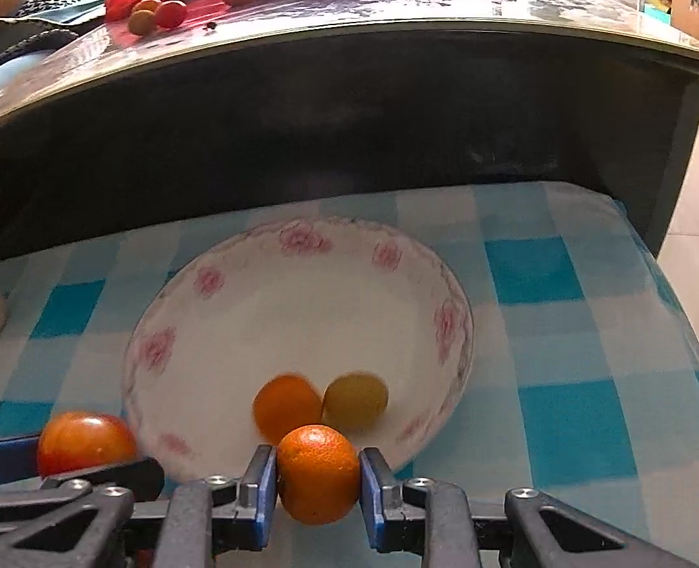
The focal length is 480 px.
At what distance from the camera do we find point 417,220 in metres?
0.328

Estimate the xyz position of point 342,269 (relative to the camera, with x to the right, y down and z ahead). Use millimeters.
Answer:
(-4, -9, 290)

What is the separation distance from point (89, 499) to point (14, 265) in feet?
1.335

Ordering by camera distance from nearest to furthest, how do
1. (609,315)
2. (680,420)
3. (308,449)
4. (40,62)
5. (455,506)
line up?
(455,506)
(308,449)
(680,420)
(609,315)
(40,62)

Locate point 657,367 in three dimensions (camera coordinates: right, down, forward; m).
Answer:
(0.173, 0.040, 0.226)

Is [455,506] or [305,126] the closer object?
[455,506]

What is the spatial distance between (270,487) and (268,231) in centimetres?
21.1

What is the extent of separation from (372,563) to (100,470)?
0.120 meters

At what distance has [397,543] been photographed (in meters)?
0.091

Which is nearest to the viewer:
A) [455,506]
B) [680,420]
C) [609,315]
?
[455,506]

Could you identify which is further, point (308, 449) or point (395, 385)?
point (395, 385)

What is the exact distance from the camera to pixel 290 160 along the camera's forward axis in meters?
0.330

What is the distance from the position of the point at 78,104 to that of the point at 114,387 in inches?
7.75

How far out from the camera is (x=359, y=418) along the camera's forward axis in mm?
208

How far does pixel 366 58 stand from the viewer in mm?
273

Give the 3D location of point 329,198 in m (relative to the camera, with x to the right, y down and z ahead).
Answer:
(-0.014, -0.063, 0.351)

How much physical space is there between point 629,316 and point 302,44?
0.250 metres

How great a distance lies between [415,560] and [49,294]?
0.335 meters

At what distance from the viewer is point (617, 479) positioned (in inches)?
7.38

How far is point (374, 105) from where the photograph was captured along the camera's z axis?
0.299 meters

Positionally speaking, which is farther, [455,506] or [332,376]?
[332,376]

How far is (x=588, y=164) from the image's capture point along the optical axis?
1.057 feet

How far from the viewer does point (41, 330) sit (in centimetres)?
30.8
